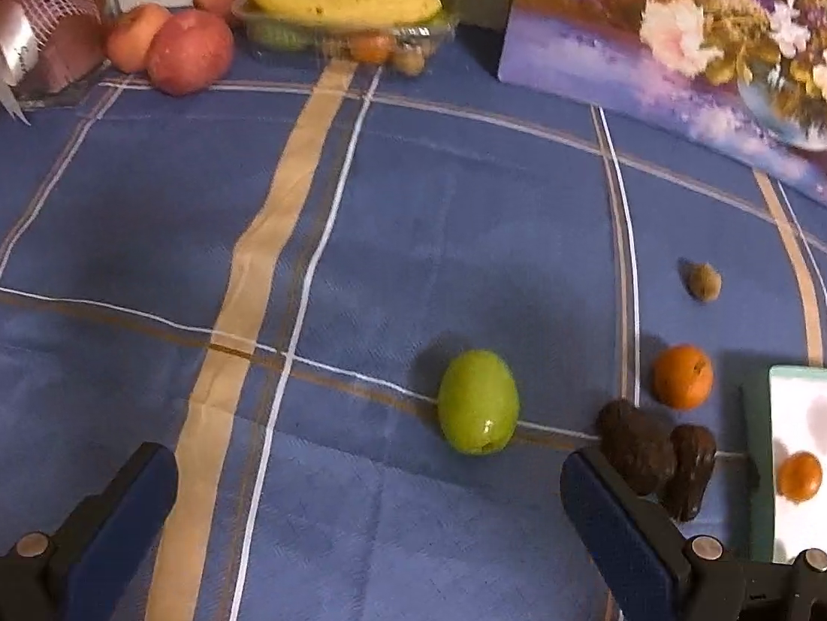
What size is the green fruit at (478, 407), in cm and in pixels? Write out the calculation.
Physical size ≈ 5.0 cm
Edge pixels: (478, 349), (478, 455)
Apparent size = 455 − 349 = 106 px
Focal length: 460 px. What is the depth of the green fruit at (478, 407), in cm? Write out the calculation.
Distance from the camera = focal length × physical size ÷ apparent size = 460 × 5.0 ÷ 106 = 21.7 cm
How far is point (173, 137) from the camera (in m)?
0.312
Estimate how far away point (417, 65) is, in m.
0.339
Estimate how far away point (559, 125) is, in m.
0.327
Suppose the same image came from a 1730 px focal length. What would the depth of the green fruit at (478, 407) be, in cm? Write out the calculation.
Distance from the camera = focal length × physical size ÷ apparent size = 1730 × 5.0 ÷ 106 = 81.6 cm
